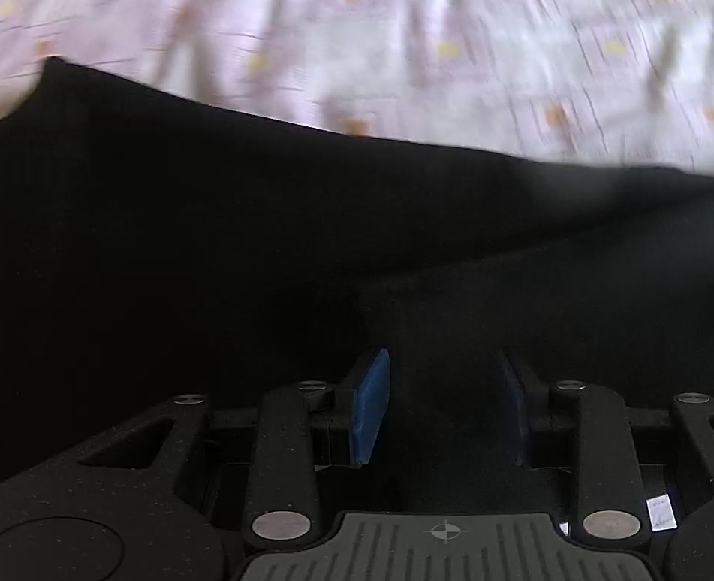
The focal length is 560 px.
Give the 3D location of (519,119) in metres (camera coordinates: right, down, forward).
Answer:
(0.070, -0.074, 0.227)

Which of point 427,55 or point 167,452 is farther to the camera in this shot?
point 427,55

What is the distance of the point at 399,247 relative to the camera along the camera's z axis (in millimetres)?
195

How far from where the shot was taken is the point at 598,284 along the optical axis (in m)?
0.185

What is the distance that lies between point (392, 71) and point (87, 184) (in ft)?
0.457

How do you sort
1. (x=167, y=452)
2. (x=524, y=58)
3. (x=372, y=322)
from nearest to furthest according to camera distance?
(x=167, y=452) < (x=372, y=322) < (x=524, y=58)

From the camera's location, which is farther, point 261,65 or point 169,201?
point 261,65

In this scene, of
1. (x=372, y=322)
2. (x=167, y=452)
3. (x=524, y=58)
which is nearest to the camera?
(x=167, y=452)

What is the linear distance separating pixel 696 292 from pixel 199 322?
18.5 centimetres

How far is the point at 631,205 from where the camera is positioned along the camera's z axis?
0.640 feet

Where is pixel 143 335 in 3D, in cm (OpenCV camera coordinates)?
(-7.9, 1.8, 19.7)

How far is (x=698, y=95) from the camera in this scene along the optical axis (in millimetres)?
230

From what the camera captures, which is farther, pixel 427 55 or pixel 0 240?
pixel 427 55

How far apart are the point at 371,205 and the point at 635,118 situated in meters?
0.134

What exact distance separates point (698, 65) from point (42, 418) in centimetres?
34.7

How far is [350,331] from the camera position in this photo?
7.53 inches

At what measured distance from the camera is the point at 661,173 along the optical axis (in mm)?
206

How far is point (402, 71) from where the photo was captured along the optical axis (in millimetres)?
235

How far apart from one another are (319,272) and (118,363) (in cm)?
8.4

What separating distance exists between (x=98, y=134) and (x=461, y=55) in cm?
16.3

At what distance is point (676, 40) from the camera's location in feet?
0.786

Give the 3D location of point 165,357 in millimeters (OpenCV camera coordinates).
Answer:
(-70, 25, 195)

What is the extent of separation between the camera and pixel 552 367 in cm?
18.0
